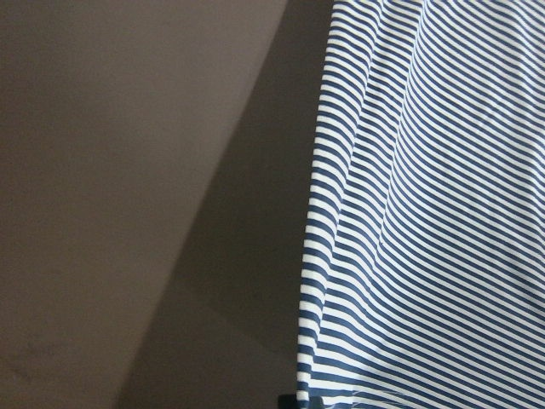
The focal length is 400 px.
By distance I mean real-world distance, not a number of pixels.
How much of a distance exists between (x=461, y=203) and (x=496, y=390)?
124 millimetres

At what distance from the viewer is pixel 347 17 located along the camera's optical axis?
0.24 metres

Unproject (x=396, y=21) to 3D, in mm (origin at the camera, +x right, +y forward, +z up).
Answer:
(85, 273, 128)

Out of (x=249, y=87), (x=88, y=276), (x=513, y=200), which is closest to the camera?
(x=88, y=276)

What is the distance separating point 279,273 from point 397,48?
0.562 feet

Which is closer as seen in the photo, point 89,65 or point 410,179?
point 89,65

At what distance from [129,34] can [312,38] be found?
0.12 m

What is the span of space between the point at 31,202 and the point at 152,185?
6.8 cm

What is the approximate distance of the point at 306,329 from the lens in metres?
0.18

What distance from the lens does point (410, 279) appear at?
0.26m

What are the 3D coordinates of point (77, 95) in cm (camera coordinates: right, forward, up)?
(-11.6, 23.6, 6.7)

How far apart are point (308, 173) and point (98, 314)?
0.16 metres

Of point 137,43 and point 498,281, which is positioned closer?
point 137,43

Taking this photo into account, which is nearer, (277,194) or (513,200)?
(277,194)

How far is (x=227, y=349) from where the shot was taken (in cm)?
25.2

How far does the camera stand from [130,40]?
24.3 cm

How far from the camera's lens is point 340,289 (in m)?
0.23

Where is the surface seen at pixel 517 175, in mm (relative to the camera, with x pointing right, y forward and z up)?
(179, 289, 23)

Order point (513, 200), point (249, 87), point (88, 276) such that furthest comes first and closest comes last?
point (513, 200) > point (249, 87) > point (88, 276)

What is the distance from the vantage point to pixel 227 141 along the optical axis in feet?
0.83

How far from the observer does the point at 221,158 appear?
25.3cm

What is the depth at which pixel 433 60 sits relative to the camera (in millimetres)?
285

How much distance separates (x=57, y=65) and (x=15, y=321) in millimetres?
151
